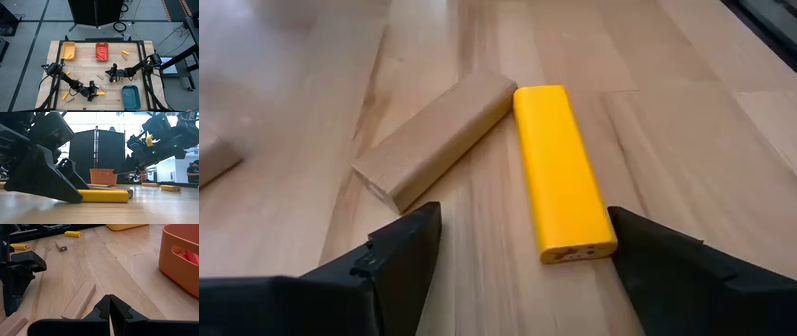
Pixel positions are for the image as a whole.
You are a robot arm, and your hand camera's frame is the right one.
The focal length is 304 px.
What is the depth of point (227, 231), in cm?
10.9
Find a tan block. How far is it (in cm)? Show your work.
Location: (434, 140)
Edge pixels: (418, 112), (460, 156)
Size in the image = √((460 − 418)² + (156 − 112)²) = 61 px
Physical size ≈ 2.5 cm
Distance = focal length × physical size ÷ size in the image = 304 × 2.5 ÷ 61 = 12.5 cm
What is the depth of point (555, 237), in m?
0.091
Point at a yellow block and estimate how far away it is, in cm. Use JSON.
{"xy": [561, 170], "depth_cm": 10.4}
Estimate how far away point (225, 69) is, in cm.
16.6
